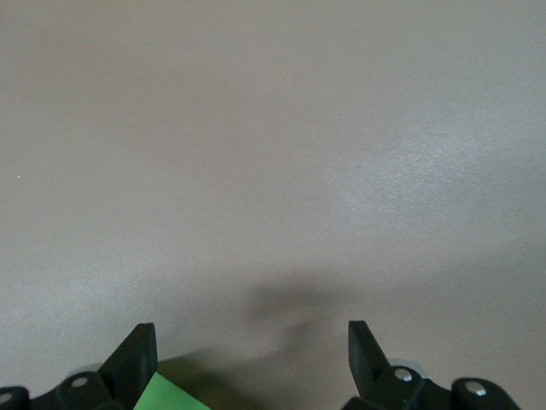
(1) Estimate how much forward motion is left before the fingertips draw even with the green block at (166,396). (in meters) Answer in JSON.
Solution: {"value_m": 0.033}
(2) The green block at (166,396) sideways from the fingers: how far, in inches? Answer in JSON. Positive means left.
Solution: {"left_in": 2.2}
